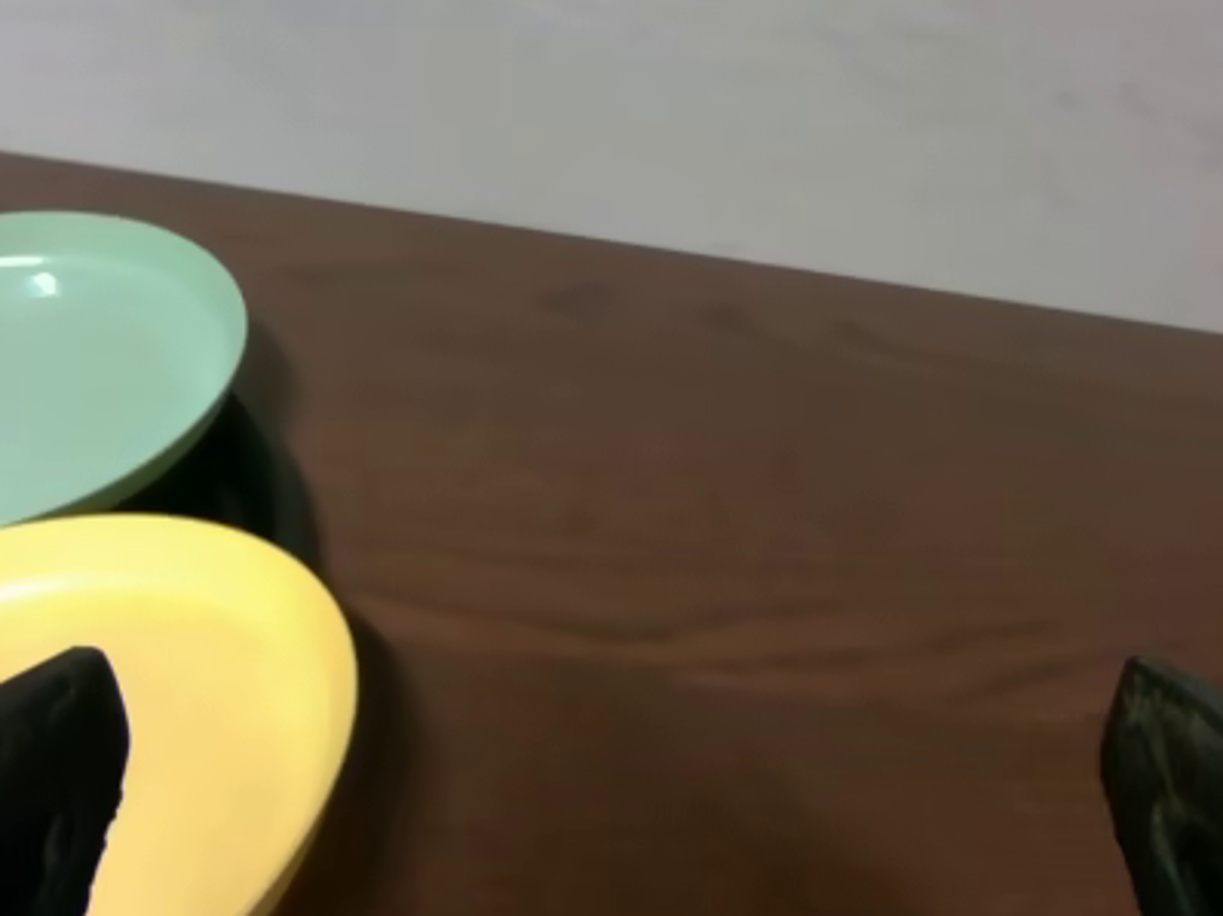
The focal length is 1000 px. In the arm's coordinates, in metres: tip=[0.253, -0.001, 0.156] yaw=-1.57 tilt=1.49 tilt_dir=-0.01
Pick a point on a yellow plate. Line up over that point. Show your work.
Yellow plate: pixel (203, 611)
Going straight down, the gripper lands: below the image
Offset right in the image ≈ -0.092 m
Offset up in the image ≈ 0.129 m
Image right, in the arm's axes = (cos(yaw), sin(yaw)) = (cos(-1.57), sin(-1.57)) = (0.001, -1.000)
Image up, in the arm's axes = (-sin(yaw), cos(yaw)) = (1.000, 0.001)
Move = offset right × image right + offset up × image up = -0.092 × (0.001, -1.000) + 0.129 × (1.000, 0.001) = (0.129, 0.092) m
New position = tip + move = (0.253, -0.001) + (0.129, 0.092) = (0.382, 0.091) m
Length of the move = √(0.129² + 0.092²) = 0.158 m
Lined up before the move (within 0.02 m)? 0.158 ≥ 0.02, so no
